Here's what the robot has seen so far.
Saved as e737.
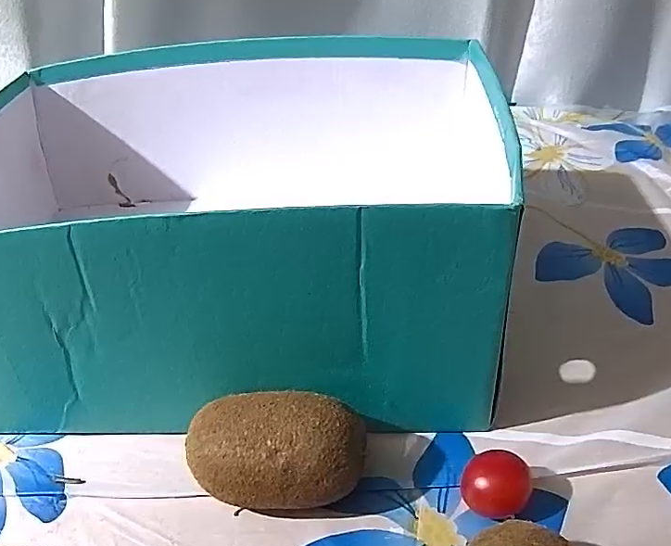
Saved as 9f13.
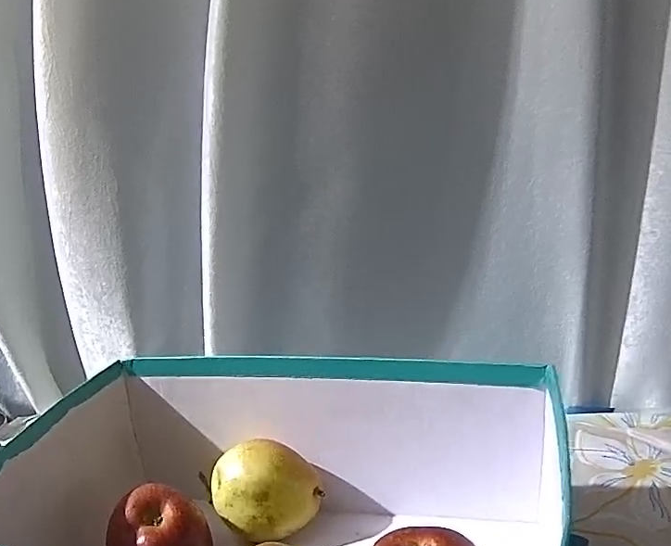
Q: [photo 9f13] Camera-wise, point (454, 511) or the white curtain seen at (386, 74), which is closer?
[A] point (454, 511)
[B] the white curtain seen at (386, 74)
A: A
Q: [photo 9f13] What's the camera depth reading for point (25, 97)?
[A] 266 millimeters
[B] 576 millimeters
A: B
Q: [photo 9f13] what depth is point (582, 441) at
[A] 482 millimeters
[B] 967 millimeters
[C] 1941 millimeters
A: A
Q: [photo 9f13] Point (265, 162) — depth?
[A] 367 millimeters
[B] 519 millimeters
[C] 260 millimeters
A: B
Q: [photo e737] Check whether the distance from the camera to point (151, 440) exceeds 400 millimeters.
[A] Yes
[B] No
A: B
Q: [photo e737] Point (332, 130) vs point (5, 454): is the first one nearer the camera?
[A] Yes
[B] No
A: B
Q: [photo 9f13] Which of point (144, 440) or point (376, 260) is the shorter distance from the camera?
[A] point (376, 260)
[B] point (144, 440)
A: B
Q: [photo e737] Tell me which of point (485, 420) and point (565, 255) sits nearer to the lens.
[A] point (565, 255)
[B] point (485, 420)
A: B
